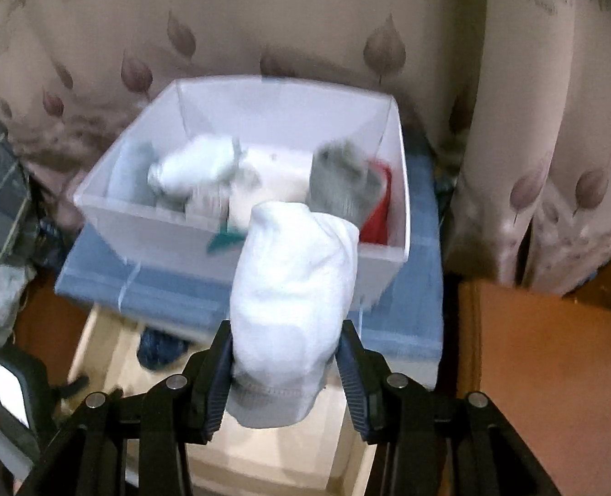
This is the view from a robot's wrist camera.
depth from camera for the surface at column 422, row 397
The camera is separated from the surface at column 422, row 397 by 2.7 inches.
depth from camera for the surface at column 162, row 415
The camera is separated from the surface at column 162, row 415 by 2.2 inches.
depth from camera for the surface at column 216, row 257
The camera is separated from the surface at column 216, row 257 by 8.7 inches.
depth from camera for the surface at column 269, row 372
The camera is separated from the surface at column 269, row 372 by 3.8 inches.
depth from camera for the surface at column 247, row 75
The camera is separated from the surface at column 247, row 75 by 14.7 inches.
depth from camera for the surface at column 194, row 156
The camera is separated from the surface at column 194, row 156 by 9.9 inches.
